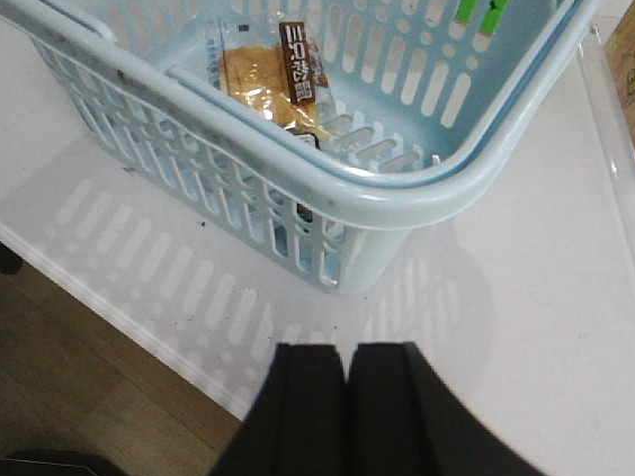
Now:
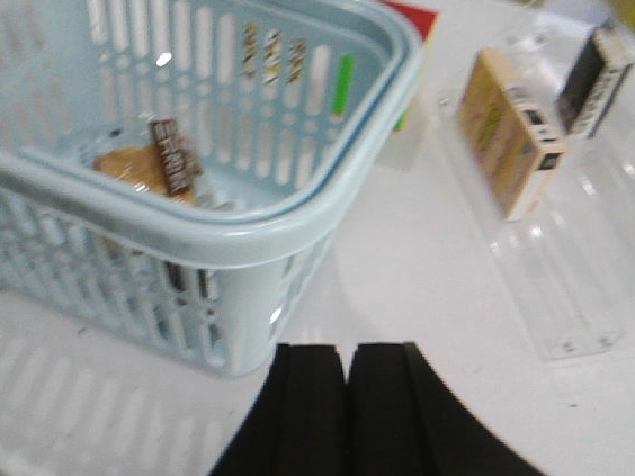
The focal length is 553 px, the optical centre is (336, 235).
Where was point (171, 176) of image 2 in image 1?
[297, 84]
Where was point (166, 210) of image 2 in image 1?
[314, 161]
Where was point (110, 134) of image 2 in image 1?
[238, 28]
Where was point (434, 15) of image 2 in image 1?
out of view
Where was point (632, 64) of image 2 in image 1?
out of view
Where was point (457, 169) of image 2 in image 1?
[598, 108]
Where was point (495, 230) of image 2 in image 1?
[629, 187]
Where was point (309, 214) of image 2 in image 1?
[461, 185]
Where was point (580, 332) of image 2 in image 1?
out of view
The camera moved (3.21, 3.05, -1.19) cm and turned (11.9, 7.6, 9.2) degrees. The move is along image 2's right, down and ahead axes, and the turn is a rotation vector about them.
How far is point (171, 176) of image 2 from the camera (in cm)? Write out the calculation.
Same point in image 1: (297, 84)
Lens distortion: small
Without the rotation = (297, 84) rotated by (-11.9, -7.6, -9.2) degrees = (210, 214)
Parallax in x = 210 − 171 = 39 px
Pixels from centre = 210 − 336 = -126 px
Depth = (focal length × move right − pixels from centre × move ahead) ÷ parallax = (553 × 3.21 − (-126) × (-1.19)) ÷ 39 = (1775.13 − 149.94) ÷ 39 = 1625.19 ÷ 39 = 41.7 cm
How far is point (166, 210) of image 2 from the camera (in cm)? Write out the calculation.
Same point in image 1: (314, 161)
Lens distortion: small
Without the rotation = (314, 161) rotated by (-11.9, -7.6, -9.2) degrees = (238, 286)
Parallax in y = 286 − 210 = 76 px
Pixels from centre = 286 − 235 = 51 px
Depth = (focal length × move down − pixels from centre × move ahead) ÷ parallax = (553 × 3.05 − 51 × (-1.19)) ÷ 76 = (1686.65 − (-60.69)) ÷ 76 = 1747.34 ÷ 76 = 23.0 cm
